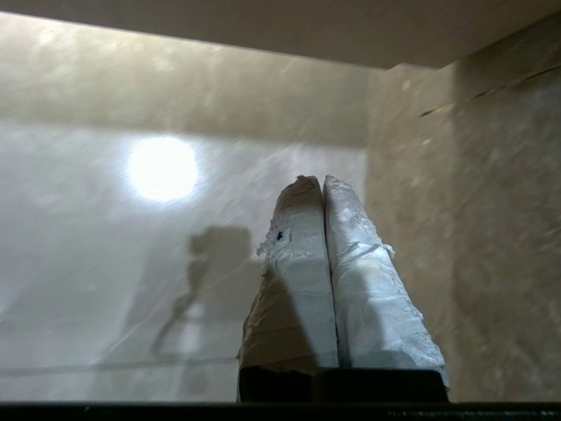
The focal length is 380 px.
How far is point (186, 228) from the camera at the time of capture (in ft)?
1.616

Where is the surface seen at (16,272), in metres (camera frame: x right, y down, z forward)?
(-0.305, 0.071, 0.438)

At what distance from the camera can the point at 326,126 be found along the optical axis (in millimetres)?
539

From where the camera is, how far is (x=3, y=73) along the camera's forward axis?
443 mm

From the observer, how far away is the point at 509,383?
1.022 ft

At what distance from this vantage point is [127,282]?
47.0cm

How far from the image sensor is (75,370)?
17.66 inches

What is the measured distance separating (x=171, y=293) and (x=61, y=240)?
145 mm

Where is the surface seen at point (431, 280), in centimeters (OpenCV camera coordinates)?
(16.9, 7.8, 41.3)

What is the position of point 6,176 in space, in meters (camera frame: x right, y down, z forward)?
(-0.318, -0.040, 0.440)

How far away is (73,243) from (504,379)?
476mm

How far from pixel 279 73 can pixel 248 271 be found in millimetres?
276

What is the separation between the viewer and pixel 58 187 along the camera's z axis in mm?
454

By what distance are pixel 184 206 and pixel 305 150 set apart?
7.24 inches

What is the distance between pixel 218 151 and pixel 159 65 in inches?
5.22

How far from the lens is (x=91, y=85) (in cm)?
46.7

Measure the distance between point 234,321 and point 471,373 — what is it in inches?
11.29

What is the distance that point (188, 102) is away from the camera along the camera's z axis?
0.496 metres
